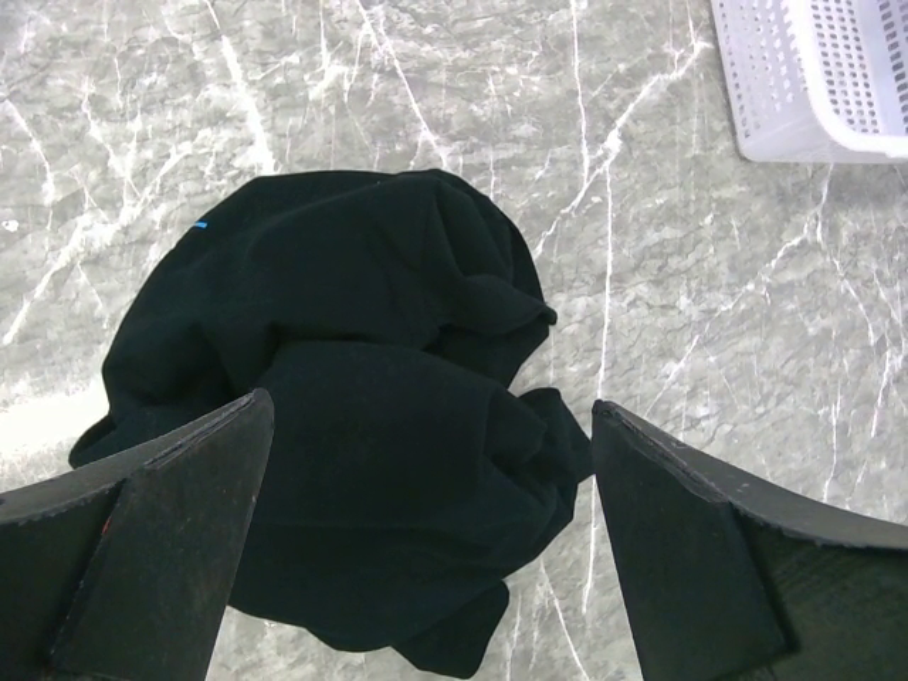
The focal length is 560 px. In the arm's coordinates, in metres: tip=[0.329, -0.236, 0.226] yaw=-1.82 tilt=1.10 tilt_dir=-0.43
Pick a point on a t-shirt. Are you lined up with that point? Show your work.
T-shirt: at (355, 413)
Spot straight below the gripper: (367, 424)
Gap right in the picture ≈ -0.005 m
Gap up in the picture ≈ 0.005 m
Picture right, in the arm's axes = (cos(yaw), sin(yaw)) = (cos(-1.82), sin(-1.82)) = (-0.247, -0.969)
Picture up, in the arm's axes = (-sin(yaw), cos(yaw)) = (0.969, -0.247)
Move = gap right × picture right + gap up × picture up = -0.005 × (-0.247, -0.969) + 0.005 × (0.969, -0.247) = (0.006, 0.004) m
New position = tip + move = (0.329, -0.236) + (0.006, 0.004) = (0.335, -0.232) m
Distance to move = √(0.006² + 0.004²) = 0.007 m
Lined up (within 0.02 m)? 0.007 < 0.02, so yes
